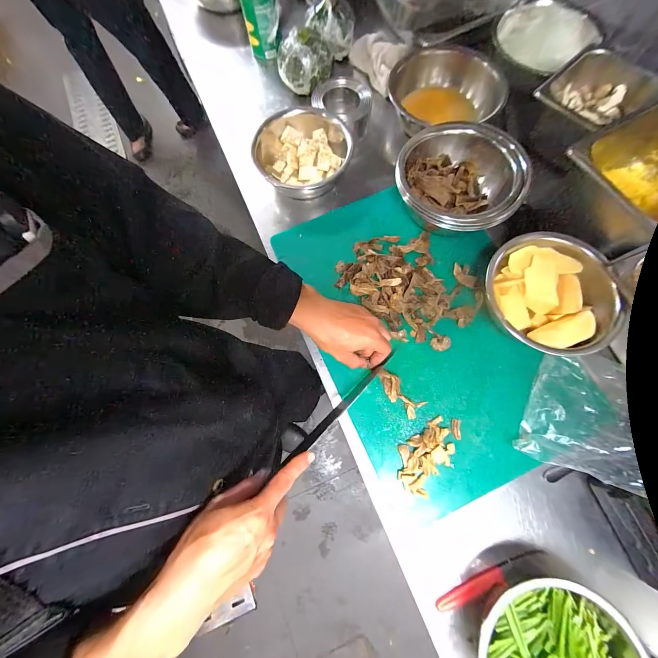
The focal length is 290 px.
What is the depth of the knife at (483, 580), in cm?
37.2
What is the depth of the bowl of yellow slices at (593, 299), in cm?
41.4
